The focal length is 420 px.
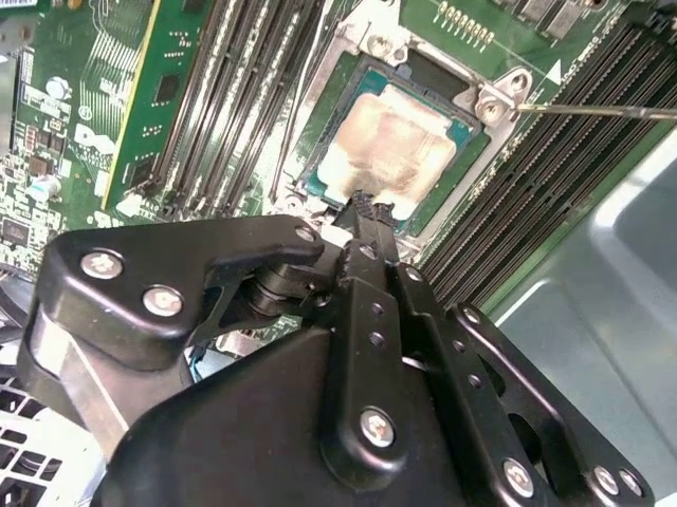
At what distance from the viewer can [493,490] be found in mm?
63

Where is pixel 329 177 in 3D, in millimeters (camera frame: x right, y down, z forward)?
(-3, -29, 165)

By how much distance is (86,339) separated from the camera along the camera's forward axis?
0.215ft

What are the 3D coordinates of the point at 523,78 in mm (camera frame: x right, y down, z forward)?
(67, -62, 149)

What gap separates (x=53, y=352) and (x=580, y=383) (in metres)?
0.16

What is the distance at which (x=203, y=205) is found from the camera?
6.94 inches

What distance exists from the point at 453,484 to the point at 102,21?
0.563 feet

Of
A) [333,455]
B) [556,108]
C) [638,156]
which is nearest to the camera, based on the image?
[333,455]

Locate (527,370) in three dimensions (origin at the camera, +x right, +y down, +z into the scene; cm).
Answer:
(4.9, 3.0, 10.7)

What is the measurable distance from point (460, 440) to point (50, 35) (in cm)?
18.0

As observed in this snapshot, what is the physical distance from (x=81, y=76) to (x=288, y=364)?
0.474 feet

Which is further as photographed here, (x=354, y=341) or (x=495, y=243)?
(x=495, y=243)

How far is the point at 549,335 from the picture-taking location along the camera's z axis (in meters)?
0.17

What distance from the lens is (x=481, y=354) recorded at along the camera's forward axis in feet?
0.36

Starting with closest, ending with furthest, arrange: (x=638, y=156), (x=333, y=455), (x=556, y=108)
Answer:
1. (x=333, y=455)
2. (x=556, y=108)
3. (x=638, y=156)

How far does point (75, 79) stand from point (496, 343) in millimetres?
171

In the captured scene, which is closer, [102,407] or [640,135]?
[102,407]

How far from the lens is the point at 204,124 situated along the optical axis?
159mm

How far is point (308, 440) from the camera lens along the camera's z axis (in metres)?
0.06

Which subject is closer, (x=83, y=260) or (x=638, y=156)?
(x=83, y=260)

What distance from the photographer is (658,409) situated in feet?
0.41

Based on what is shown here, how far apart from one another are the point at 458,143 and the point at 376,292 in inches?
3.36

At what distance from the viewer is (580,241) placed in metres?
0.18
